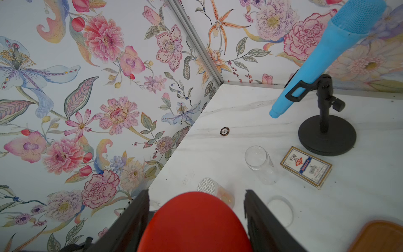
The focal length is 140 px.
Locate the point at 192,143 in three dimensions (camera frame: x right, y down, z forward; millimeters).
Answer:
(-20, 98, 655)

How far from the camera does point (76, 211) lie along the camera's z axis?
56.5cm

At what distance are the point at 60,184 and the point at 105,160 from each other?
150 mm

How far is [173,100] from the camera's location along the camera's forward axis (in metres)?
0.707

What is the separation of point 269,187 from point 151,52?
0.624 m

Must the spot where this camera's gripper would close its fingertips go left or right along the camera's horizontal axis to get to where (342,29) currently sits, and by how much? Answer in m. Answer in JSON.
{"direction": "right", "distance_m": 0.198}

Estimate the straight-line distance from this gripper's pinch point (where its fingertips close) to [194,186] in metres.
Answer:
0.461

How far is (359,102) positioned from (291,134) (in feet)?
0.577

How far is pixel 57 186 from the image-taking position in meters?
0.511

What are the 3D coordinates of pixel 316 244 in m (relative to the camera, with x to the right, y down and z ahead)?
(0.241, 0.233, 0.284)

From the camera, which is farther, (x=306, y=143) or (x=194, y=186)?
(x=194, y=186)

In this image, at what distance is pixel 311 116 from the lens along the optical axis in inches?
16.64

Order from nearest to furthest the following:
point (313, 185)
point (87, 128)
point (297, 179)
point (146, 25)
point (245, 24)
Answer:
point (313, 185), point (297, 179), point (245, 24), point (87, 128), point (146, 25)

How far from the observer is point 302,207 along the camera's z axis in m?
0.325

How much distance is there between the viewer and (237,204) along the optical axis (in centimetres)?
40.7

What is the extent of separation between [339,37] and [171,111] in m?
0.618

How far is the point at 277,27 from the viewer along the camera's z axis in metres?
0.415

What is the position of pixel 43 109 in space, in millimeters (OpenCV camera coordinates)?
(-486, -33, 446)

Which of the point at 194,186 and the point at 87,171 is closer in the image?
the point at 194,186

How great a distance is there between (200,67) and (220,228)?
74.0cm

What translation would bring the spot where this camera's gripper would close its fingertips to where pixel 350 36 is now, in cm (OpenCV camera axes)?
(20.6, -15.6, 9.4)

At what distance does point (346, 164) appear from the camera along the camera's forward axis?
0.323 metres

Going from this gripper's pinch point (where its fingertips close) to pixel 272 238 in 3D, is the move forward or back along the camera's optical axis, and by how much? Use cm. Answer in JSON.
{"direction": "back", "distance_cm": 3.3}

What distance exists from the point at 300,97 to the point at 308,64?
0.064 m

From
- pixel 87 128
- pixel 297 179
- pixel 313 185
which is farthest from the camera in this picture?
pixel 87 128

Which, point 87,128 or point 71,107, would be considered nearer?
point 71,107

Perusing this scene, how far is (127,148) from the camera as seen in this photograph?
2.066 feet
